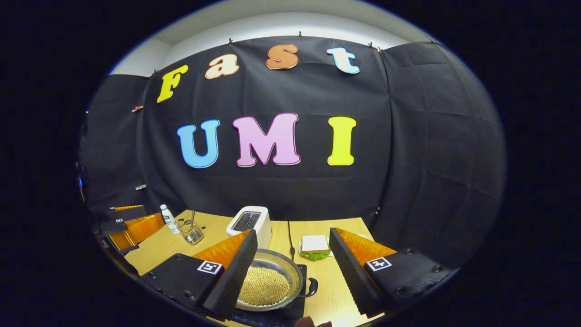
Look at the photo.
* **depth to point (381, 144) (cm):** 80
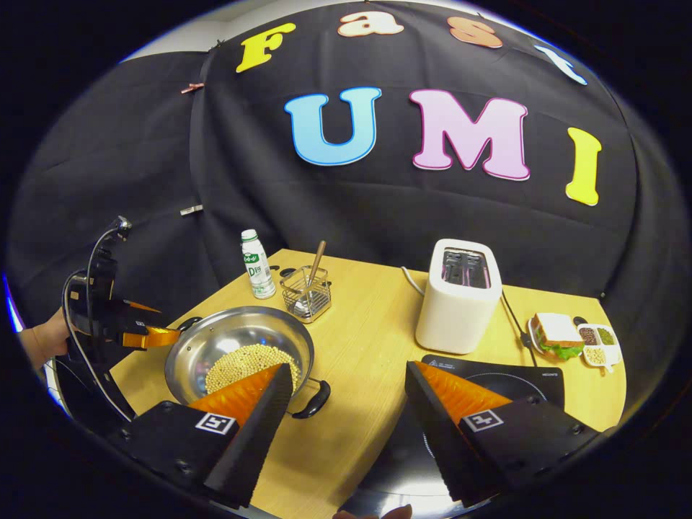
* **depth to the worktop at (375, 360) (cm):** 37
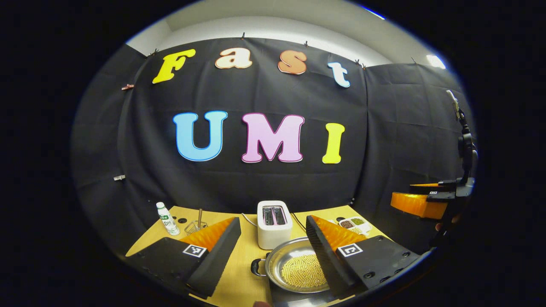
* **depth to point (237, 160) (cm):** 76
